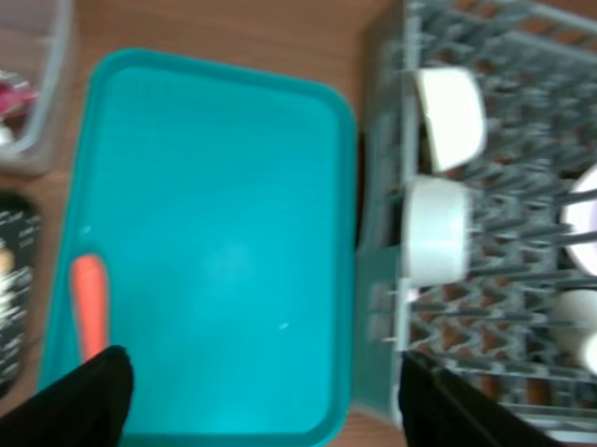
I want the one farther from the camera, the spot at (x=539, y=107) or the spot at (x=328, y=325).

The spot at (x=539, y=107)

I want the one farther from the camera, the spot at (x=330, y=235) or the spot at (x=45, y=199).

The spot at (x=330, y=235)

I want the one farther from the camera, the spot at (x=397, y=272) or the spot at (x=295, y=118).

The spot at (x=295, y=118)

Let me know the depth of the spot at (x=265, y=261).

445 millimetres

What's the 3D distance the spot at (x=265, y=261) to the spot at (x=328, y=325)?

101 millimetres

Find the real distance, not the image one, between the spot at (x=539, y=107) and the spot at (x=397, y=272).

383 millimetres

